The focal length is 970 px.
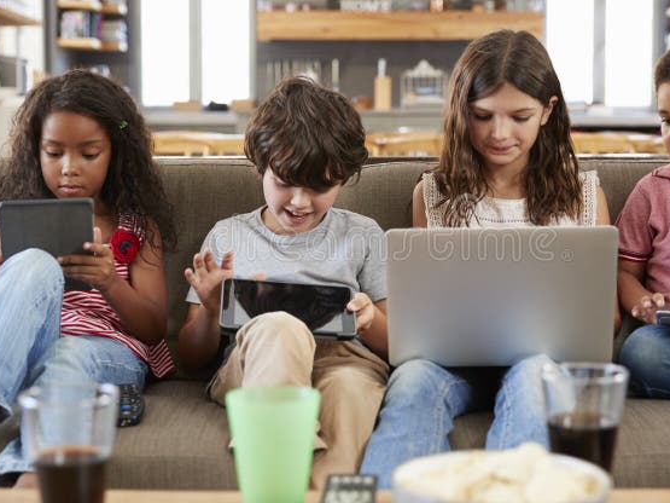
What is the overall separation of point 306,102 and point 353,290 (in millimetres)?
348

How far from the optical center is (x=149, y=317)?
69.5 inches

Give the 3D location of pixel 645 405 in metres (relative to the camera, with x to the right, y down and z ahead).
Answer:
(0.51, 0.25, 1.57)

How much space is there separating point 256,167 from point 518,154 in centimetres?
50

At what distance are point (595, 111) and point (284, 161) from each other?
5.75 meters

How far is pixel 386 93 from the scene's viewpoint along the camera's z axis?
24.8 feet

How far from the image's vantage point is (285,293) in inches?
61.5

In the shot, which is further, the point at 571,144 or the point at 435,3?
the point at 435,3

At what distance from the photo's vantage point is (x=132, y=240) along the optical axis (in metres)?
1.84

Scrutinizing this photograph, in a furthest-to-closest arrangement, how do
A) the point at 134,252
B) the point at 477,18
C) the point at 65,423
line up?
the point at 477,18, the point at 134,252, the point at 65,423

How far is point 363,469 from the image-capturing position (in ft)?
4.30

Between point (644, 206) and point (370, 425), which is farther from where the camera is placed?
point (644, 206)

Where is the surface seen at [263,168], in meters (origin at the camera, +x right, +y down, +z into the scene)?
(-0.13, -0.15, 1.74)

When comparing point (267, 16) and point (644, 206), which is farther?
point (267, 16)

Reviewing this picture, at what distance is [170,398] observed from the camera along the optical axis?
1.68 meters

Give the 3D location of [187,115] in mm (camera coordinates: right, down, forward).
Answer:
(-1011, -935, 6739)

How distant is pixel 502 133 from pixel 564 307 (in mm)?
491

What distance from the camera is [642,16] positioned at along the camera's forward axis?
822 cm

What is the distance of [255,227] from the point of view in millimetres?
1805

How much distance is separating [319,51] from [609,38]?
8.22 feet

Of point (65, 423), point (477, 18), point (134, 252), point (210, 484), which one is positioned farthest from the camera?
point (477, 18)

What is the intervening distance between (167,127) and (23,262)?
5.60m

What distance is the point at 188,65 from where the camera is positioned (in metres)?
8.49
